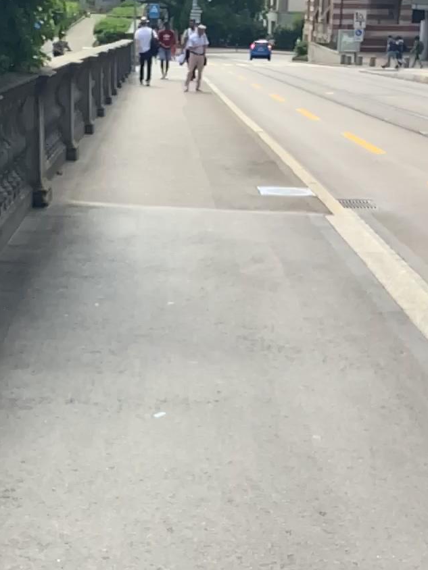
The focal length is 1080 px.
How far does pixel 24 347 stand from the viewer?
4.86m

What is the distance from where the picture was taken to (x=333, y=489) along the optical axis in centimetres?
360

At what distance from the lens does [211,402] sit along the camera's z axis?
427cm

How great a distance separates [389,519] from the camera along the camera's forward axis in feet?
11.2

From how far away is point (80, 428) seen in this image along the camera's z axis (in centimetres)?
398

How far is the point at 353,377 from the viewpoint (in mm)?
4603

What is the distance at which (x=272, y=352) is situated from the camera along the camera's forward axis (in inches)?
191
